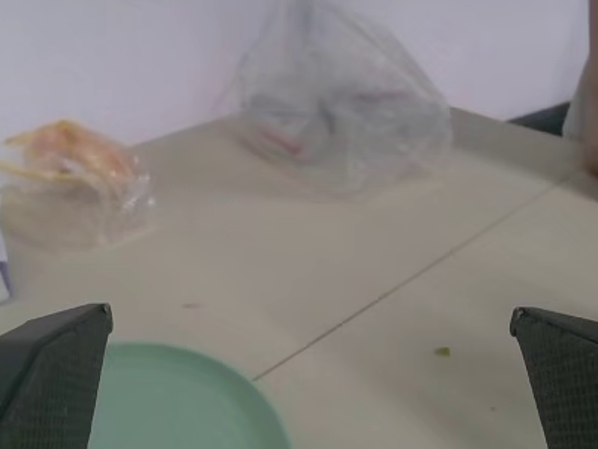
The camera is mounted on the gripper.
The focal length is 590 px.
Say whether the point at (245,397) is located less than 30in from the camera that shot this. yes
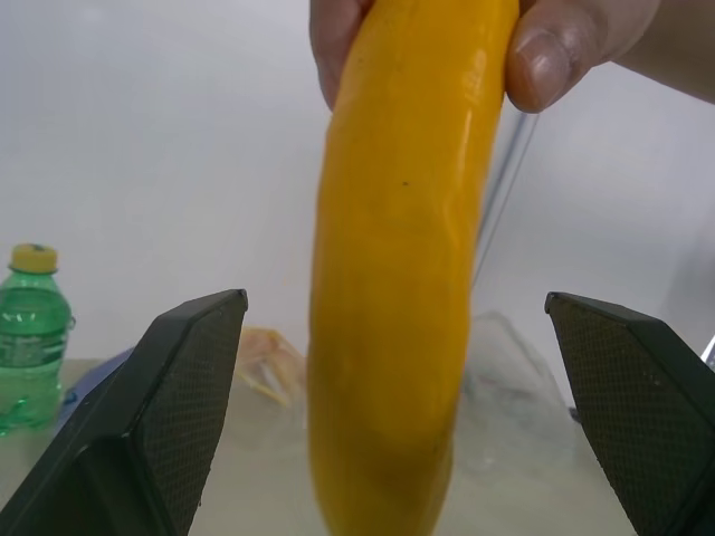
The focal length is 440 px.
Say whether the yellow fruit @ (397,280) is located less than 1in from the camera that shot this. no
